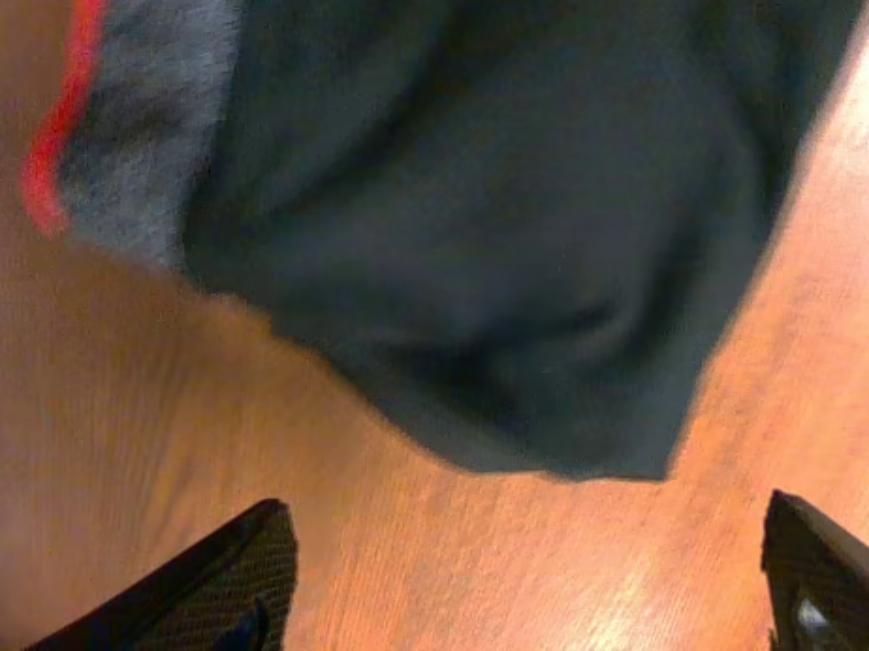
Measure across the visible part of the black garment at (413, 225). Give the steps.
True size ≈ 16.6 cm
Edges: (187, 225), (772, 225)
Apparent size = 772 − 187 = 585 px
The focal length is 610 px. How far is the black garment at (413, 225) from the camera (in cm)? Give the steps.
Distance = focal length × true size ÷ apparent size = 610 × 16.6 ÷ 585 = 17.3 cm
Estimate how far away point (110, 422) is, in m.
0.249
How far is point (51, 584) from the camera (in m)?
0.285
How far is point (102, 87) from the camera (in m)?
0.162
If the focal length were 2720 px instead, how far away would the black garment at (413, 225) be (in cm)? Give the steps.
Distance = focal length × true size ÷ apparent size = 2720 × 16.6 ÷ 585 = 77.2 cm
